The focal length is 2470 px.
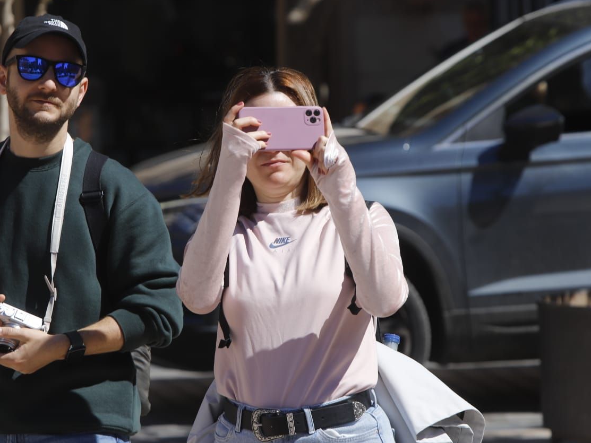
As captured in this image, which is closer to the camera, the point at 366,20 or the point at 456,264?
the point at 456,264

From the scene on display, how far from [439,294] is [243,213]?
7.60m

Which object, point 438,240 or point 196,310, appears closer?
point 196,310

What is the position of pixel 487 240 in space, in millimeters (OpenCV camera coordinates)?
(1043, 104, 13412)

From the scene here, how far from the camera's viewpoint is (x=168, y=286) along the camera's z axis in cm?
603

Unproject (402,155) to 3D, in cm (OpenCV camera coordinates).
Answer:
(58, -36, 1339)

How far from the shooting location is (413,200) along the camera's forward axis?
43.7 feet

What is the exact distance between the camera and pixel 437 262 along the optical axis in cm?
1332

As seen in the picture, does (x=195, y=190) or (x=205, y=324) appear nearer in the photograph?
(x=195, y=190)

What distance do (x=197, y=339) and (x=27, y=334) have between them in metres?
7.50

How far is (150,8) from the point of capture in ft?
91.6

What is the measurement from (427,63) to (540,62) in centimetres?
1403

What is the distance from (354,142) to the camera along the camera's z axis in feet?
44.7

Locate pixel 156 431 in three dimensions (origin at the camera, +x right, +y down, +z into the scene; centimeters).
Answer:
(-77, 117, 1375)

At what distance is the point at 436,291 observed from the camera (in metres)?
13.4

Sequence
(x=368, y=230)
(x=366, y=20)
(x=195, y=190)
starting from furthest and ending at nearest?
(x=366, y=20) → (x=195, y=190) → (x=368, y=230)

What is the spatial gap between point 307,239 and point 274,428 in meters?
0.48

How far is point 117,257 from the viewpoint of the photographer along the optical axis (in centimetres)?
590

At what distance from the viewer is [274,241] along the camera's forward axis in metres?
5.66

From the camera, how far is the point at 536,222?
44.0ft

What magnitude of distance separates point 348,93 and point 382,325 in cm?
1341

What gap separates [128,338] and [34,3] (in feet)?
68.0

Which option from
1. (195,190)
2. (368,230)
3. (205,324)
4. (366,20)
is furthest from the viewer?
(366,20)
